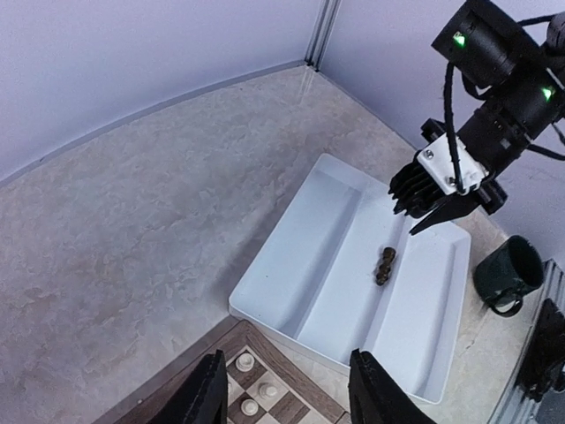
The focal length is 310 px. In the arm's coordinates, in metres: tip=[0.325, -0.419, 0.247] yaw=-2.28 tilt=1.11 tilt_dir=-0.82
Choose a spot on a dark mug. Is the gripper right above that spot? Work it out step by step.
Dark mug: pixel (510, 273)
Spot straight below the gripper: (240, 396)
Error right in the picture ≈ 0.350 m
Error up in the picture ≈ 0.119 m
Picture right, in the arm's axes = (cos(yaw), sin(yaw)) = (cos(-2.28), sin(-2.28)) = (-0.651, -0.759)
Picture up, in the arm's axes = (-sin(yaw), cos(yaw)) = (0.759, -0.651)
Move = error right × picture right + error up × picture up = 0.350 × (-0.651, -0.759) + 0.119 × (0.759, -0.651) = (-0.138, -0.343) m
Goal = tip + move = (0.325, -0.419) + (-0.138, -0.343) = (0.187, -0.762) m
Distance to move = √((-0.138)² + (-0.343)²) = 0.370 m
Lined up (within 0.02 m)? 0.370 ≥ 0.02, so no
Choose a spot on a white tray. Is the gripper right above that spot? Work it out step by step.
White tray: pixel (309, 289)
Spot straight below the gripper: (240, 396)
Error right in the picture ≈ 0.079 m
Error up in the picture ≈ 0.128 m
Picture right, in the arm's axes = (cos(yaw), sin(yaw)) = (cos(-2.28), sin(-2.28)) = (-0.651, -0.759)
Picture up, in the arm's axes = (-sin(yaw), cos(yaw)) = (0.759, -0.651)
Move = error right × picture right + error up × picture up = 0.079 × (-0.651, -0.759) + 0.128 × (0.759, -0.651) = (0.046, -0.143) m
Goal = tip + move = (0.325, -0.419) + (0.046, -0.143) = (0.371, -0.562) m
Distance to move = √(0.046² + (-0.143)²) = 0.150 m
Lined up (within 0.02 m)? 0.150 ≥ 0.02, so no
